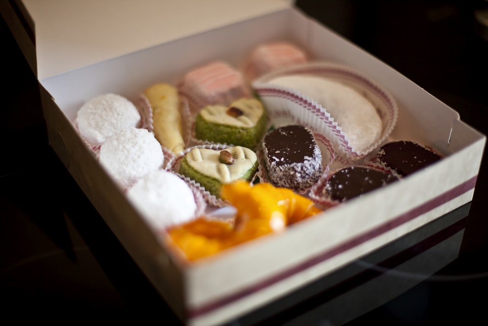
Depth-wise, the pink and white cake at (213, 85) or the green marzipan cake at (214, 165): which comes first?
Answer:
the green marzipan cake
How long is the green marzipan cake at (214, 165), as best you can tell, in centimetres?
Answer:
4.4 cm
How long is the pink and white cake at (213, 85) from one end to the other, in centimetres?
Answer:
4.4 cm
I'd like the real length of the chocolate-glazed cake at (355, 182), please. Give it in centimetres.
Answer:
4.0 cm
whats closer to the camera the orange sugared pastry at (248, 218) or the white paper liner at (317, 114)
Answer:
the orange sugared pastry
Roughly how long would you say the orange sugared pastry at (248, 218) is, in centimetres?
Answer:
7.0 cm
